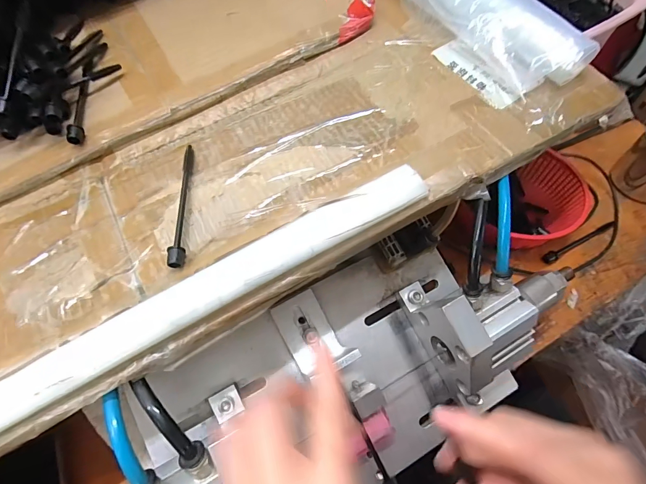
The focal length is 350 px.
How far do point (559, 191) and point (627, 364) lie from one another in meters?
0.366

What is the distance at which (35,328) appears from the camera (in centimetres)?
21.3

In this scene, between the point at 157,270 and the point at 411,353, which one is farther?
the point at 411,353

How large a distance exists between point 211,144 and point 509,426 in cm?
26.7

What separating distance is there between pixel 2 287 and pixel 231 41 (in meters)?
0.259

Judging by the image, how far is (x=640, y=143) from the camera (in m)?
0.400

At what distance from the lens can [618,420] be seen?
0.556m

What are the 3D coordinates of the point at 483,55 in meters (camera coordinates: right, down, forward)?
(0.135, -0.156, 0.298)

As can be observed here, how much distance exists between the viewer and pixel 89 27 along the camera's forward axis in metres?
0.320

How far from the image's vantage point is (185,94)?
11.32 inches

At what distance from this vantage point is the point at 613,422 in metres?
0.565

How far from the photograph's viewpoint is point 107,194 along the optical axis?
0.258m

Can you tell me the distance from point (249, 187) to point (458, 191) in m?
0.148

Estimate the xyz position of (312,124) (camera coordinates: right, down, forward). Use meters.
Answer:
(-0.008, -0.092, 0.278)

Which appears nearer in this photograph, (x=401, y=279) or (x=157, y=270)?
(x=157, y=270)

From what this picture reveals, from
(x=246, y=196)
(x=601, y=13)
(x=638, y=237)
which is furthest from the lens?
(x=601, y=13)

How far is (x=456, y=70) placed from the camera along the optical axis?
0.992 feet

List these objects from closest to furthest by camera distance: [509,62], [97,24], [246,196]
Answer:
[246,196], [509,62], [97,24]

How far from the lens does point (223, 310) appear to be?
212mm

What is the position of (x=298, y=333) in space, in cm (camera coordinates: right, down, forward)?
(-1.9, 7.3, 28.2)

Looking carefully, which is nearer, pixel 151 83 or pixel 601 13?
pixel 151 83

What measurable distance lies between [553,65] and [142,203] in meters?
0.328

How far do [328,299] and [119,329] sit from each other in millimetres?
155
